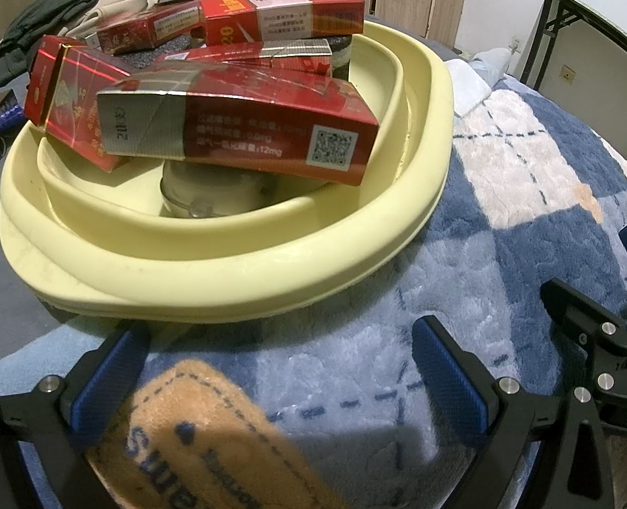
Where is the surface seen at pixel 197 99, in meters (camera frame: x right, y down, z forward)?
(-0.030, -0.041, 0.070)

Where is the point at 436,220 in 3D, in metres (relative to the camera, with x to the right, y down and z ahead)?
(0.055, -0.014, 0.129)

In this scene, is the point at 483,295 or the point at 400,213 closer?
the point at 400,213

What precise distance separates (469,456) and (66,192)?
18.2 cm

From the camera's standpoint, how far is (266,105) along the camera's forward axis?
0.238ft

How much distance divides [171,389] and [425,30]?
1761 millimetres

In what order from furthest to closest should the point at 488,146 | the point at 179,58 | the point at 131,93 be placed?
the point at 488,146
the point at 179,58
the point at 131,93

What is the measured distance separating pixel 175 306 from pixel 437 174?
9.1 centimetres

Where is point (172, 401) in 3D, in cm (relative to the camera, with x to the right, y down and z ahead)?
(-4.4, 4.9, 8.5)

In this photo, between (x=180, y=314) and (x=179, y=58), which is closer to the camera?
(x=180, y=314)

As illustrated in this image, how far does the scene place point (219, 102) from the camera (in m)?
0.07

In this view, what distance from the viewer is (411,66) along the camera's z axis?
0.16 metres

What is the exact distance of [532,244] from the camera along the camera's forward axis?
12.4 centimetres

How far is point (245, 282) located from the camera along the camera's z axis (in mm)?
76

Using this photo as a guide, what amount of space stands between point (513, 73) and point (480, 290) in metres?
1.91

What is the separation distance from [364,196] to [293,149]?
3.6 centimetres

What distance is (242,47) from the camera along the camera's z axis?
0.11 meters

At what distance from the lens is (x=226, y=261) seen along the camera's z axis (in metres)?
0.08

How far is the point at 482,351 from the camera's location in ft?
0.33

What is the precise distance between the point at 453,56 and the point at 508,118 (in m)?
0.11

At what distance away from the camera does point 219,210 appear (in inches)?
3.88

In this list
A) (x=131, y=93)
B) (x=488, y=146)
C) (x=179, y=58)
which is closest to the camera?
(x=131, y=93)

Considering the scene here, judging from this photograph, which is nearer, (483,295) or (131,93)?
(131,93)
